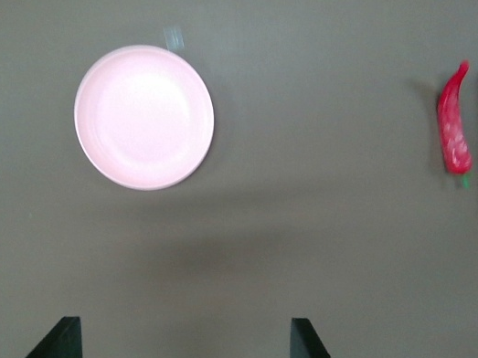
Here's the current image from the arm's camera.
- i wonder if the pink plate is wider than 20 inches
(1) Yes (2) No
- 2
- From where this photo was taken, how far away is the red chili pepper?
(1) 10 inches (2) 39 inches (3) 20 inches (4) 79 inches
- 3
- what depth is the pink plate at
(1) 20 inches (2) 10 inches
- 1
